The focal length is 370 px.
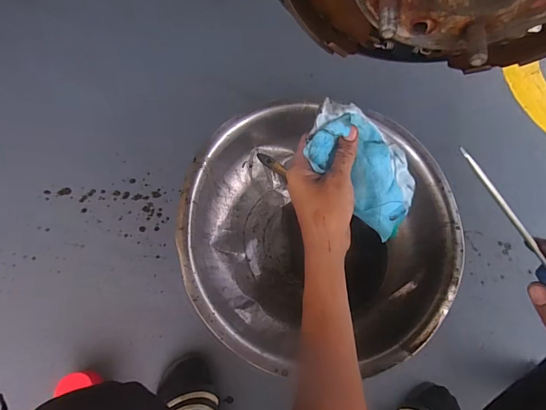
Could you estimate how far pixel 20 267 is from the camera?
746 mm

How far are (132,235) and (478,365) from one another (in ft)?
2.45

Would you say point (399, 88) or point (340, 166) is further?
point (399, 88)

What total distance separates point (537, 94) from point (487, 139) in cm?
18.5

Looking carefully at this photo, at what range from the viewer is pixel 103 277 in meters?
0.76

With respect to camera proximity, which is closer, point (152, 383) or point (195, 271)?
point (195, 271)

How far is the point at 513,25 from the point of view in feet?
0.81

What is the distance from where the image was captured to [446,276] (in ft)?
2.10

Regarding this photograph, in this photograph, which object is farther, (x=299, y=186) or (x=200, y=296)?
(x=200, y=296)

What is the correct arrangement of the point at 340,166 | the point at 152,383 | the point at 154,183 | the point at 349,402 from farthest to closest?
the point at 154,183
the point at 152,383
the point at 340,166
the point at 349,402

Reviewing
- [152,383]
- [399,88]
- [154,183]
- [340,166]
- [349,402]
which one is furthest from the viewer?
[399,88]

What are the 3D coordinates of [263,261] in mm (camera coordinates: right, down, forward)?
(-20, 120, 770)

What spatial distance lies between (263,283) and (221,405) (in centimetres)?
23.5

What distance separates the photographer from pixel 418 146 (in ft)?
2.32

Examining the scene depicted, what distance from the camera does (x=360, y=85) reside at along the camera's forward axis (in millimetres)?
982

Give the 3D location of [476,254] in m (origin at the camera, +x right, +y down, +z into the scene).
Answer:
(0.442, 0.108, 0.792)

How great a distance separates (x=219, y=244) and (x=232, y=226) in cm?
5.5

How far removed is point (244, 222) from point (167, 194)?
0.19 meters

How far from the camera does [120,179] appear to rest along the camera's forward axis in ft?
2.70

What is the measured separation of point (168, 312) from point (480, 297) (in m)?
0.64

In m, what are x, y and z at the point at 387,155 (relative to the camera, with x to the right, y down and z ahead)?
(0.127, -0.054, 0.403)

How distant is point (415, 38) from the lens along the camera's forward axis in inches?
10.56

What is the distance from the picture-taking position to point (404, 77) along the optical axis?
0.94m
